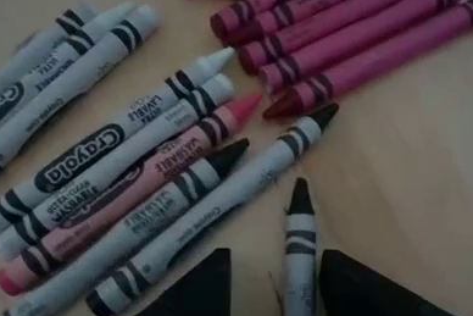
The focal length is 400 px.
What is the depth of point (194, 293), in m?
0.076
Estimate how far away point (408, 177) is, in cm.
11.9
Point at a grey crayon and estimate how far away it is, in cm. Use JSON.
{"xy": [116, 293], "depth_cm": 10.3}
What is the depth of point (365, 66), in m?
0.125
